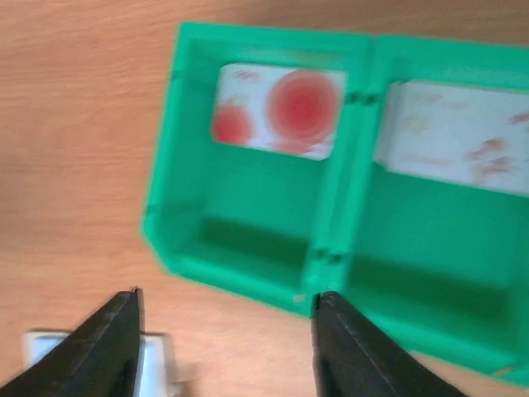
Operator: Estimate the distance between the camera and the white VIP card at (x=278, y=109). In millimetres, please.
Robot: 283 mm
Operator: Is the pointing axis of your fingers within 18 mm of the white VIP card at (x=278, y=109)? Yes or no?
Robot: no
